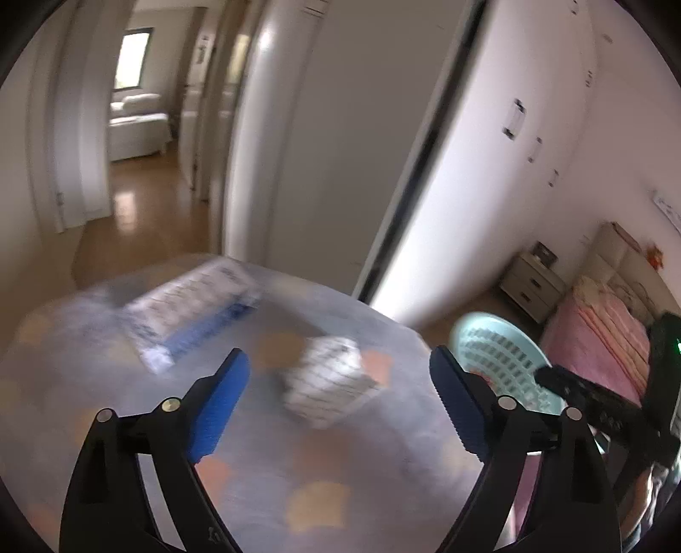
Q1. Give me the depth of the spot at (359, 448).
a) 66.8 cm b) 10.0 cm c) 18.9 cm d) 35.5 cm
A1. c) 18.9 cm

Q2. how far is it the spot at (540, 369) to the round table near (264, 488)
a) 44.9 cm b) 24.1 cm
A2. b) 24.1 cm

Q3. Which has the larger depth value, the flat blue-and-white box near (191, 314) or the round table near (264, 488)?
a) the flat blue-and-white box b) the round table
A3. a) the flat blue-and-white box

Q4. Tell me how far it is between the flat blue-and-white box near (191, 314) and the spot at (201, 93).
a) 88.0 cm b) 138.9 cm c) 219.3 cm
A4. c) 219.3 cm

